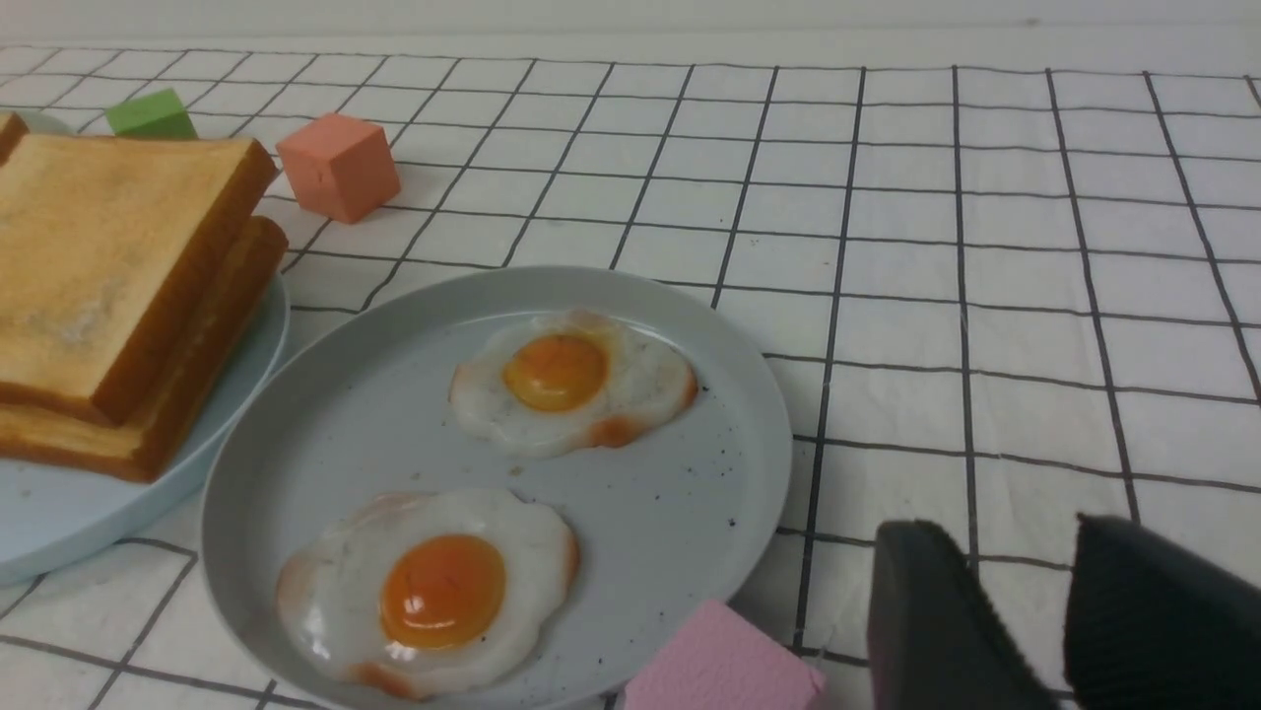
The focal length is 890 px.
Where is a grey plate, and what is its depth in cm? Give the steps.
Pixel: (690, 473)
Edges: (206, 488), (787, 488)
Span in the image = 787 - 206 = 581 px
True span ≈ 18.1 cm
Distance from the camera = focal length × true span / span in the image = 890 × 18.1 / 581 = 27.7 cm
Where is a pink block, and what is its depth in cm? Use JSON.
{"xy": [718, 665], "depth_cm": 21.0}
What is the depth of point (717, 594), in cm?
25.2
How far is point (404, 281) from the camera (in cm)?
38.7
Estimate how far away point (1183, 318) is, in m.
0.33
